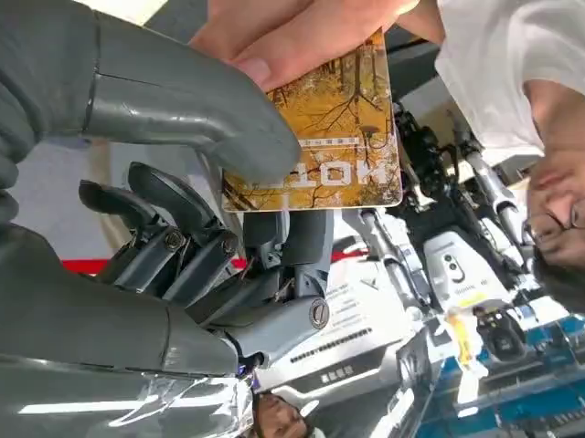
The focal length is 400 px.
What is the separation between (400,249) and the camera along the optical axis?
2.087 meters

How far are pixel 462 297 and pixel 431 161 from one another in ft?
2.172

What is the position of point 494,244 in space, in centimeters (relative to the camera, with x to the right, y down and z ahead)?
(91.0, 11.4, 178.3)

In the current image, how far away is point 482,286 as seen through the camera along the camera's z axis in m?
1.710

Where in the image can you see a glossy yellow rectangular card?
[332,137]

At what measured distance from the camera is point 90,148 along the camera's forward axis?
1.933 m

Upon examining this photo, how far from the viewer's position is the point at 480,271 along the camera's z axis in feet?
5.640

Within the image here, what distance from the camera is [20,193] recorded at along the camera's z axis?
6.665 ft

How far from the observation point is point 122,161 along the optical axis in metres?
1.388

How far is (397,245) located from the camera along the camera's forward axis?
2053 millimetres

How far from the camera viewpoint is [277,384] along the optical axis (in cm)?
789.3

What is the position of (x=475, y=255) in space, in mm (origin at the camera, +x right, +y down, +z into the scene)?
(804, 162, 1732)
